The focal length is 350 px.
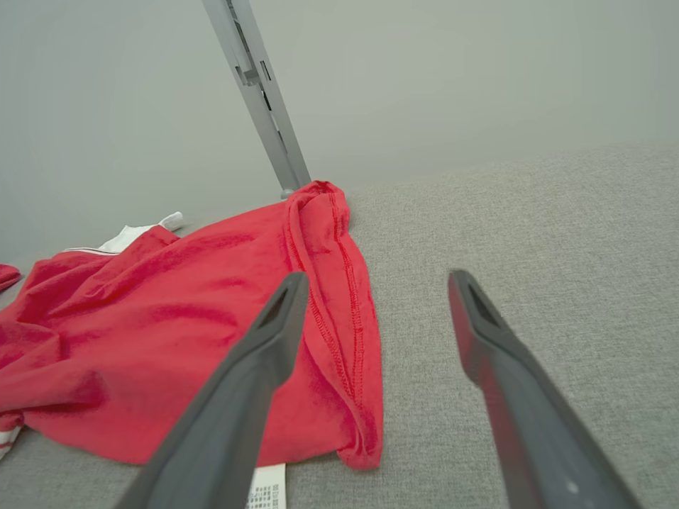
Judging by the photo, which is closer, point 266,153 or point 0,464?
point 0,464

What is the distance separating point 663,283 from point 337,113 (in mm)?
620

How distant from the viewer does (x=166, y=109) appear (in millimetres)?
737

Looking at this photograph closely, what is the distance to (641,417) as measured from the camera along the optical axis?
15.8cm

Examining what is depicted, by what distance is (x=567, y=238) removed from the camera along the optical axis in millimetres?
262

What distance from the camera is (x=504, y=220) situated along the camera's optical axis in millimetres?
300

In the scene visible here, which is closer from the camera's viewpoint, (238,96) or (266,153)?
(238,96)

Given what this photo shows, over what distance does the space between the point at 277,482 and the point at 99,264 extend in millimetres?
314

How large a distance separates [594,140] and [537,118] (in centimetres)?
13.6

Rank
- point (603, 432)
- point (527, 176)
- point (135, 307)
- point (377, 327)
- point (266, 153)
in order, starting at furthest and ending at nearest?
point (266, 153), point (527, 176), point (135, 307), point (377, 327), point (603, 432)

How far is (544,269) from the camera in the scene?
24.3 centimetres

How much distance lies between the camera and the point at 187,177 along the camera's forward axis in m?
0.829

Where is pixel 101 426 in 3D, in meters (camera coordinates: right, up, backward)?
(-0.154, -0.111, -0.230)

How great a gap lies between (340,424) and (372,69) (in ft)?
2.093

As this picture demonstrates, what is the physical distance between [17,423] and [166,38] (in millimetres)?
668

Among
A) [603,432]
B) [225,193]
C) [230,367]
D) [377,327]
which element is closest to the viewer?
[230,367]

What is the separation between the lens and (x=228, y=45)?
0.655 meters

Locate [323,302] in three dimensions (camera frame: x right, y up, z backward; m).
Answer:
(-0.011, -0.036, -0.265)

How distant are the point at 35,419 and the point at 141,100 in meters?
0.677

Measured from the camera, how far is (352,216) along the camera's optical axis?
1.228 ft

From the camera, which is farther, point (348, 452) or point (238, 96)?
point (238, 96)

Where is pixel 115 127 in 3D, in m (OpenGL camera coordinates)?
(-0.482, 0.275, -0.771)

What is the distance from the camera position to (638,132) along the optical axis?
65.4cm
